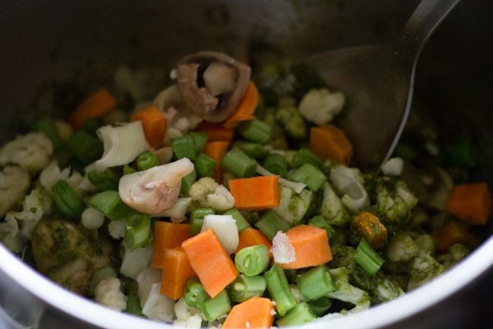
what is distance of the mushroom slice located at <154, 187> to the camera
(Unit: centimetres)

41.7 centimetres.

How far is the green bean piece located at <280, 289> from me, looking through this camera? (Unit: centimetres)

40.9 centimetres.

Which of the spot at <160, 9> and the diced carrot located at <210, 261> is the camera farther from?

The spot at <160, 9>.

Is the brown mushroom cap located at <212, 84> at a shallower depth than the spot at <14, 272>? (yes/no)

No.

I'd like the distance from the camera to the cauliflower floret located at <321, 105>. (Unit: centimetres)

48.2 centimetres.

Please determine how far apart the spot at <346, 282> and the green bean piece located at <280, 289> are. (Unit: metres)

0.030 metres.

